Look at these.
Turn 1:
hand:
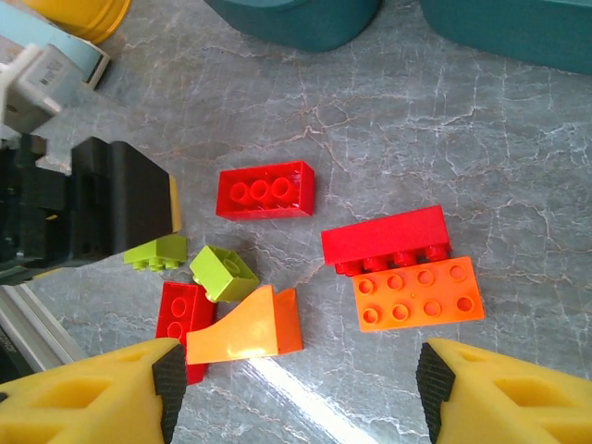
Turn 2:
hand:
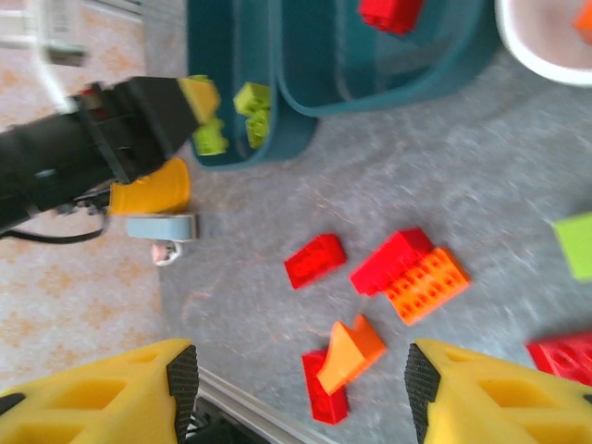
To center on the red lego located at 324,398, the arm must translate right.
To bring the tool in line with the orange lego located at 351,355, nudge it right.
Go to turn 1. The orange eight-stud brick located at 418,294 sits four inches from the gripper's fingertips.
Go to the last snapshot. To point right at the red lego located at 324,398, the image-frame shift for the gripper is down.
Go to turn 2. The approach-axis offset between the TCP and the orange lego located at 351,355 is six inches.
